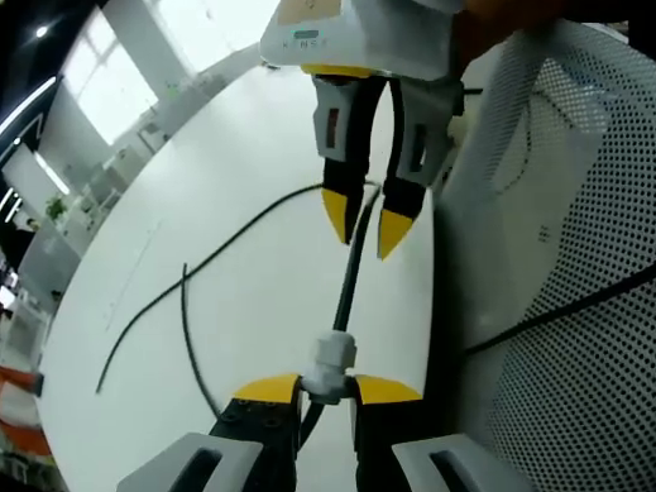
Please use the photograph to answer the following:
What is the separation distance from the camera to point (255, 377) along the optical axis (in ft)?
0.79

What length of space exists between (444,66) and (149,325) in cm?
46.5

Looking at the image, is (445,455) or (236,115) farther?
(236,115)

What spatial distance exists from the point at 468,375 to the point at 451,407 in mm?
30

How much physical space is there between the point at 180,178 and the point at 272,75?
812 mm

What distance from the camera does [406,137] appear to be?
13.2cm

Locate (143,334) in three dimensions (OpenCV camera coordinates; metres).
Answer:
(-0.296, 0.139, 0.338)

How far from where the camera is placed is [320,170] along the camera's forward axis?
41.8cm

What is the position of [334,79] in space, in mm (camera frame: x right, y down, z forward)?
(3, -64, 89)

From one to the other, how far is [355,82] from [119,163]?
336.6cm

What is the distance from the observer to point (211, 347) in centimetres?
28.3

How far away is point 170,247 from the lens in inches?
17.87

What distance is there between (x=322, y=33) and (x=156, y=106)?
11.156 ft

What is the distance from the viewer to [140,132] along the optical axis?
233.9 centimetres

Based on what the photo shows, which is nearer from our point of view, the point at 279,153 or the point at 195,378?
the point at 195,378

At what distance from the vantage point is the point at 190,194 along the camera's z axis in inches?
22.01

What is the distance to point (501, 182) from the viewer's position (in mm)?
182

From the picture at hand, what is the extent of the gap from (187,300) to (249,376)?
16.9cm

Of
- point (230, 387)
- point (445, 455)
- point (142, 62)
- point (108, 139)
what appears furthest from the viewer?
point (108, 139)

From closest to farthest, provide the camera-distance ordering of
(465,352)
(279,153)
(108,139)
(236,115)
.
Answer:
(465,352)
(279,153)
(236,115)
(108,139)

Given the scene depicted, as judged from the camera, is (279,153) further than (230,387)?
Yes

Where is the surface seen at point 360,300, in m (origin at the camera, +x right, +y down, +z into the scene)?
(0.032, 0.053, 0.258)

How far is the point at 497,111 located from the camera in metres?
0.17
